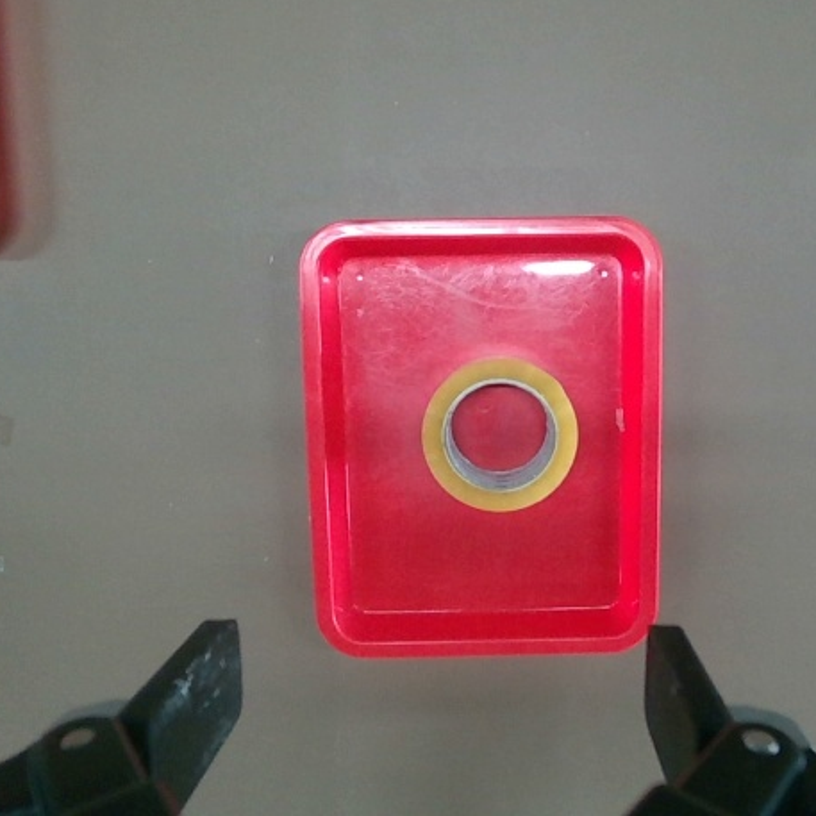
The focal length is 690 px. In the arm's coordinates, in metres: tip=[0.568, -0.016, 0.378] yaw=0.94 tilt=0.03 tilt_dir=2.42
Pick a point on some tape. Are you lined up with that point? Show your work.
Tape: at (488, 490)
Where the gripper would land: (476, 425)
Gap right in the image ≈ 0.009 m
Gap up in the image ≈ -0.042 m
Image right, in the arm's axes = (cos(yaw), sin(yaw)) = (cos(0.94), sin(0.94)) = (0.590, 0.808)
Image up, in the arm's axes = (-sin(yaw), cos(yaw)) = (-0.808, 0.590)
Move = gap right × image right + gap up × image up = 0.009 × (0.590, 0.808) + (-0.042) × (-0.808, 0.590) = (0.039, -0.018) m
New position = tip + move = (0.568, -0.016) + (0.039, -0.018) = (0.607, -0.034) m
Length of the move = √(0.039² + (-0.018)²) = 0.043 m
Lined up (within 0.02 m)? 0.043 ≥ 0.02, so no
